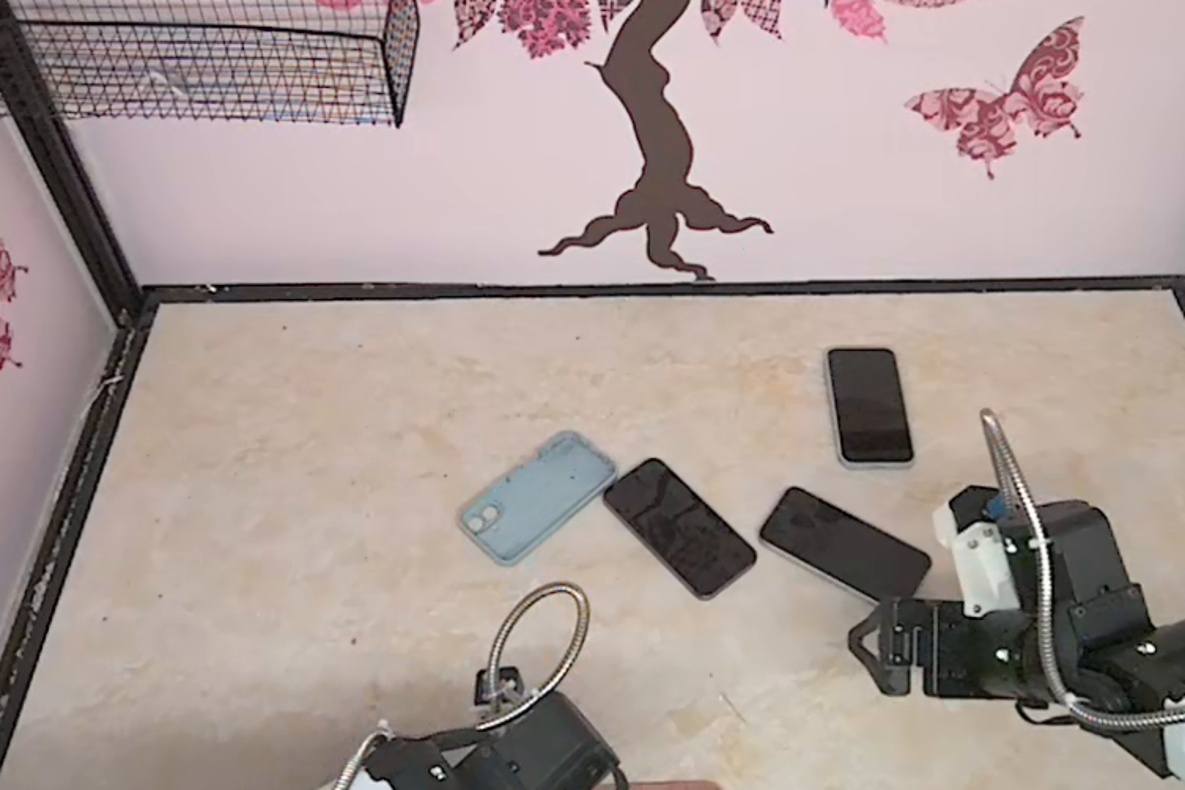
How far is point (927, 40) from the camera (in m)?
1.069
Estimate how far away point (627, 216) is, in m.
1.219
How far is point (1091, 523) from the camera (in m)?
0.684
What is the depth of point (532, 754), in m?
0.670
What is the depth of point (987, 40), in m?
1.076
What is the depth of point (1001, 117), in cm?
114.7
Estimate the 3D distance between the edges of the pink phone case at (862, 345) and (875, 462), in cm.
13.7
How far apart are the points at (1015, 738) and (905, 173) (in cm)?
57.1
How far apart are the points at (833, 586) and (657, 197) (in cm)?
45.2
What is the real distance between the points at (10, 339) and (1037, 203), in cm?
102.8
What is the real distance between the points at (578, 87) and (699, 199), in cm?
18.9
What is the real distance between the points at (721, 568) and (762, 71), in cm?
47.7
